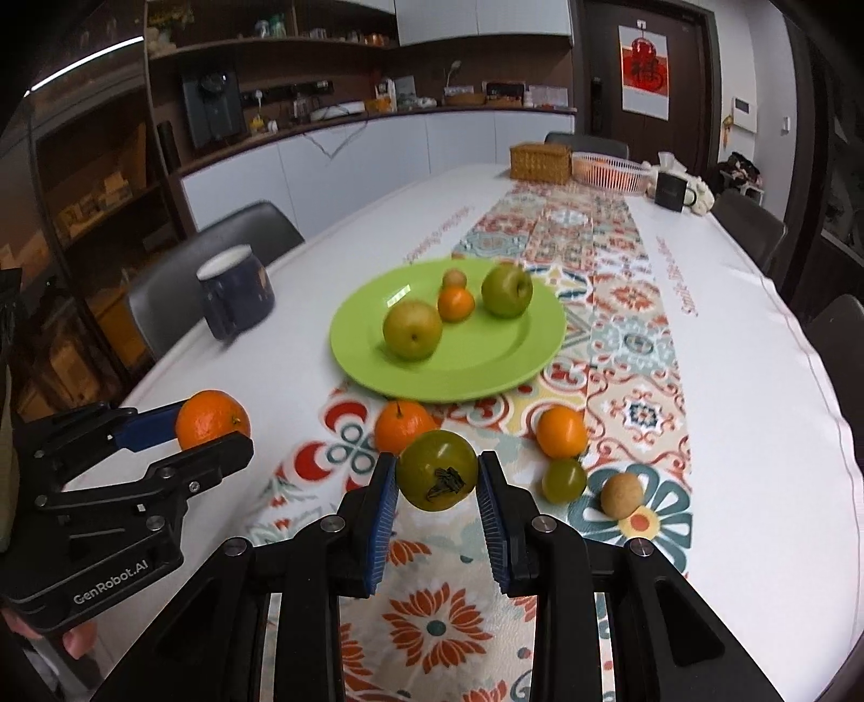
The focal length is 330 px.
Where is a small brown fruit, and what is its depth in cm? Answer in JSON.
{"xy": [622, 493], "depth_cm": 16.4}
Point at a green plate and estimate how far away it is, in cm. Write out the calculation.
Location: (484, 354)
Opposite edges: (330, 341), (565, 319)
Size in the image = √((565 − 330)² + (341 − 319)²) = 236 px
Actual size ≈ 21.7 cm
Distance from the camera = focal length × actual size ÷ size in the image = 330 × 21.7 ÷ 236 = 30.3 cm
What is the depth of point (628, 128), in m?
1.509
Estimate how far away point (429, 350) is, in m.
0.274
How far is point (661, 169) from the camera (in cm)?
70.8
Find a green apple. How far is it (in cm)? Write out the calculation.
Location: (508, 288)
Opposite edges: (484, 279), (529, 301)
Size in the image = √((529 − 484)² + (301 − 279)²) = 50 px
Actual size ≈ 4.8 cm
Distance from the camera = focal length × actual size ÷ size in the image = 330 × 4.8 ÷ 50 = 31.7 cm
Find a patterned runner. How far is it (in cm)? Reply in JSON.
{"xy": [439, 634], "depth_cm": 13.9}
